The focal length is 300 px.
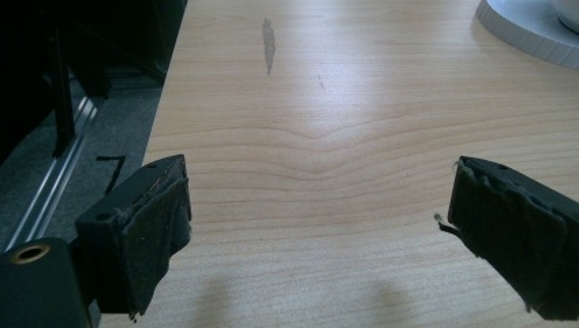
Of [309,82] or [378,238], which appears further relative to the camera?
[309,82]

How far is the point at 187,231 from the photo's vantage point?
0.294ft

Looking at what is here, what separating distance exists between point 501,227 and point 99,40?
1531 millimetres

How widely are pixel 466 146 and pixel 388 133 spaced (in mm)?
43

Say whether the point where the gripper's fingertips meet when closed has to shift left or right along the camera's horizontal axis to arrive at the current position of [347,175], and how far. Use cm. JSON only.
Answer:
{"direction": "right", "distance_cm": 2.0}

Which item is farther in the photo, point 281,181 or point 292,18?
point 292,18

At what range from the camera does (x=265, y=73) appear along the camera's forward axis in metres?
0.210

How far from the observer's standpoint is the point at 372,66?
0.720 feet

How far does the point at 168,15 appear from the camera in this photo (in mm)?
1306

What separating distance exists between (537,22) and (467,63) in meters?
0.081

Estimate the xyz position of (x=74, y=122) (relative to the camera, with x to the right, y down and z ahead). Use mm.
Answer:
(-980, -191, 1339)

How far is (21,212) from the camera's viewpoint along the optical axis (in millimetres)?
1045

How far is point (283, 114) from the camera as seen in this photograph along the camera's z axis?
18.1cm

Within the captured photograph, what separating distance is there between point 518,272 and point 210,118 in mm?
157

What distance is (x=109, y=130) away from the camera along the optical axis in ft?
4.327

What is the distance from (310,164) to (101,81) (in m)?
1.590

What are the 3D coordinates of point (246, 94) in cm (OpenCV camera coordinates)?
(-2.8, -4.5, 19.3)

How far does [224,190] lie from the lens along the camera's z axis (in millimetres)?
142

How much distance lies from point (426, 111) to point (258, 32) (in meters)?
0.152

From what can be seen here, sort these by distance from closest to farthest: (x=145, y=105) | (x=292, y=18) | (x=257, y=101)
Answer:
(x=257, y=101)
(x=292, y=18)
(x=145, y=105)

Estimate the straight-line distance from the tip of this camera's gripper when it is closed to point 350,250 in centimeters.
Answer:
3.4

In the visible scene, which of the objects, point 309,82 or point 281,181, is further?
point 309,82

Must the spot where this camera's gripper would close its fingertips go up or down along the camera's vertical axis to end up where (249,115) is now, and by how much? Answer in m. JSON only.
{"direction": "up", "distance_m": 0.037}

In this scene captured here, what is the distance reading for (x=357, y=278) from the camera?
11.6 centimetres

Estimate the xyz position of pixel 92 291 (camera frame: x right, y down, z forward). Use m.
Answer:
(-0.043, 0.027, 0.063)

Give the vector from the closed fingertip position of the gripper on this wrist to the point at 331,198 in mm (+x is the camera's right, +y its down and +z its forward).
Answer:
(10, 9, 27)

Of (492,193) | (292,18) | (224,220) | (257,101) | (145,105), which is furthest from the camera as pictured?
(145,105)
